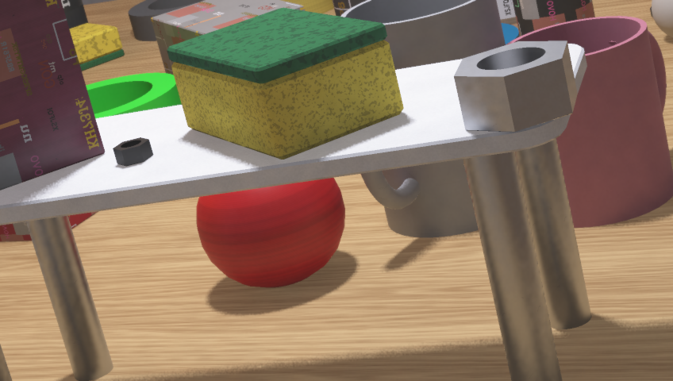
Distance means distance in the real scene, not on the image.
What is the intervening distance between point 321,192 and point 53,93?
176 mm

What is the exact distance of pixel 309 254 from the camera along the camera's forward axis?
0.776 metres

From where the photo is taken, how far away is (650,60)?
30.57 inches

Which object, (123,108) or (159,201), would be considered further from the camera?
(123,108)

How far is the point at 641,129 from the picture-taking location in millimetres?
772

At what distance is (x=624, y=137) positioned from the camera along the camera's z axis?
2.520 feet

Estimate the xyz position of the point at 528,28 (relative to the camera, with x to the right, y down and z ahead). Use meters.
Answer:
(0.113, -0.096, 0.952)

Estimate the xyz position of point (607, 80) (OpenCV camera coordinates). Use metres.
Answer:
(0.128, -0.052, 0.758)

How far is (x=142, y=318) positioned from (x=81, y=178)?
18.9 cm

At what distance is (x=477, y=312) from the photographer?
71.7 centimetres

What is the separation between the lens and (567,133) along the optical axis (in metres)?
0.768

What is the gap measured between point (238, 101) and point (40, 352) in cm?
25.0

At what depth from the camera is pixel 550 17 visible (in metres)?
0.942

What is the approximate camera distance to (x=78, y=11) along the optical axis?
148.2 cm

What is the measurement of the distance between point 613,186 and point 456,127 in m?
0.217

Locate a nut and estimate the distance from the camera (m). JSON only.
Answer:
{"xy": [516, 86], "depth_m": 0.552}

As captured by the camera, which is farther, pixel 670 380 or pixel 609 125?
pixel 609 125

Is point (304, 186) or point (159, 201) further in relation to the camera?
point (304, 186)
